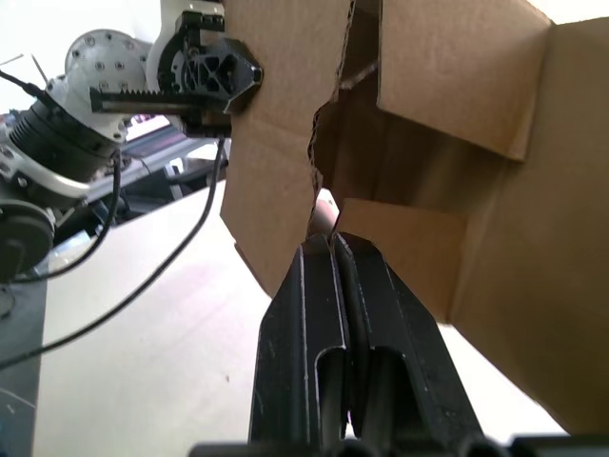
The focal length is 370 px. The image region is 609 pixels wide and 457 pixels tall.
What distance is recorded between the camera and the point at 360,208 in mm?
116

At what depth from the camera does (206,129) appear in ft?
0.630

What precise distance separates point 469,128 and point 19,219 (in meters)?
0.263

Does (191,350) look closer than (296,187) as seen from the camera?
No

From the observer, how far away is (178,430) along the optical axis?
0.920 feet

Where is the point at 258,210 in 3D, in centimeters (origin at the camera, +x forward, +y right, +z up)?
(13.3, -1.6, 0.7)

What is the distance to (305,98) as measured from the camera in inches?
4.03

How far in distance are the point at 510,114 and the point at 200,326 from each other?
34.9 cm

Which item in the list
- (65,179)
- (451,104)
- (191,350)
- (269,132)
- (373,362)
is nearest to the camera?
(373,362)

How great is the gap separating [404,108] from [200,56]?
11.4 centimetres

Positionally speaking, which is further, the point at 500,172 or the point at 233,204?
the point at 233,204

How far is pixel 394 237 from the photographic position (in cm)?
11.7

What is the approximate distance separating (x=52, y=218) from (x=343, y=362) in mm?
272

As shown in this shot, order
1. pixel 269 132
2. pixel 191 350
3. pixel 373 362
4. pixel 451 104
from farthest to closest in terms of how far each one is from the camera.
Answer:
pixel 191 350 > pixel 269 132 > pixel 451 104 > pixel 373 362

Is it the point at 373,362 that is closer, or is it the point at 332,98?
the point at 373,362

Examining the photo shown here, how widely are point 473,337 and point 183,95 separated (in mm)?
160

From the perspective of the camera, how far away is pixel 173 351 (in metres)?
0.353

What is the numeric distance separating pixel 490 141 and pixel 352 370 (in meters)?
0.071

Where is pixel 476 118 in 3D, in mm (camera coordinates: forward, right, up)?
(93, 44, 29)

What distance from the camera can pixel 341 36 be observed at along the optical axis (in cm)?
8.5

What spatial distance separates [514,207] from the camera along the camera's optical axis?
10.3 cm

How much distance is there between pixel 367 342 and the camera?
0.200ft

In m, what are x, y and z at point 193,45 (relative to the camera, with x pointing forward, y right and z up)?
(0.172, -0.051, 0.088)
